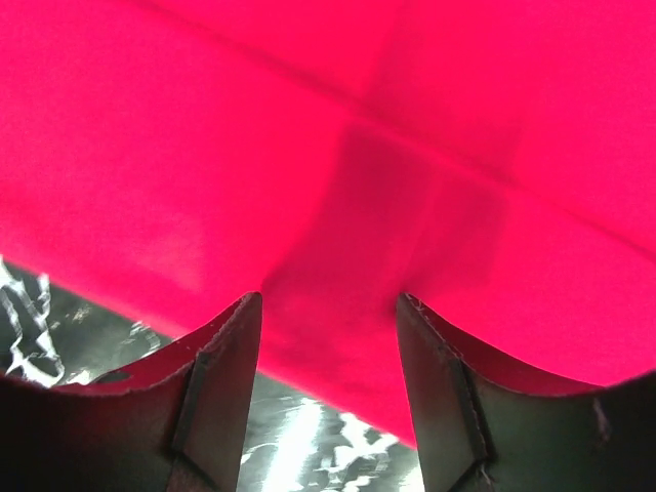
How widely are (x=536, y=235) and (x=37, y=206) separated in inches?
7.29

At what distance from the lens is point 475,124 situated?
0.125 meters

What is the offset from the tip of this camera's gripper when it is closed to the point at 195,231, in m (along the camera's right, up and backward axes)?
(-0.049, 0.027, -0.001)

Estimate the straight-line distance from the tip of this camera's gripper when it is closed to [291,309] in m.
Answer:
0.016

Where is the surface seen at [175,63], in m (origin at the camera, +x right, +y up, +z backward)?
(-0.051, 0.061, -0.130)

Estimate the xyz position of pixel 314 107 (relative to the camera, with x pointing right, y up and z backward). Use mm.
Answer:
(-6, 46, -129)

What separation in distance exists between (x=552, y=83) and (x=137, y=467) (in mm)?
139

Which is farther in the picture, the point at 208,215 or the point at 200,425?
the point at 208,215

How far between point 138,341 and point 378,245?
0.377 feet

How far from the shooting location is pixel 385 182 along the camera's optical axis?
0.134 m

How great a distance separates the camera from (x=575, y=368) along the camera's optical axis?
14.8 centimetres

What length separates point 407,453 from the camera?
17.8 cm

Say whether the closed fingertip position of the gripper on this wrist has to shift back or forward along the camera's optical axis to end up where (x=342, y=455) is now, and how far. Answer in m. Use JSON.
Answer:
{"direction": "forward", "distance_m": 0.034}

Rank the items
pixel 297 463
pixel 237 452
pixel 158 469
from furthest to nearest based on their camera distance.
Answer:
pixel 297 463, pixel 237 452, pixel 158 469

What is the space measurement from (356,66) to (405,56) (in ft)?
0.050

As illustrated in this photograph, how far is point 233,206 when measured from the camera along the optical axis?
144mm

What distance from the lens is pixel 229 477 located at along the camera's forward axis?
0.103m

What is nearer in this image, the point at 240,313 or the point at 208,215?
the point at 240,313

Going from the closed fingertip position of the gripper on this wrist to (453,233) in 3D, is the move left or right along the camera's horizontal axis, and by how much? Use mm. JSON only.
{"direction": "right", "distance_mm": 43}

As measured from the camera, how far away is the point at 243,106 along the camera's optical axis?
0.132 meters

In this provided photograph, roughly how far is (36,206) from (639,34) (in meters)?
0.211

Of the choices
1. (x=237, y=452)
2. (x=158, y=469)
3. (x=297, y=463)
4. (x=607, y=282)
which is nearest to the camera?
(x=158, y=469)

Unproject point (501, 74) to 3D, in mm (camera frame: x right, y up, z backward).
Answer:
(51, 53, -119)

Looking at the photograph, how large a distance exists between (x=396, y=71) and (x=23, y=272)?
0.173 m

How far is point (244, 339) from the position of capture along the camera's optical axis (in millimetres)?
119

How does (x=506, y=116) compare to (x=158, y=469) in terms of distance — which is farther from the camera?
(x=506, y=116)

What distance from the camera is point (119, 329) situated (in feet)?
0.574
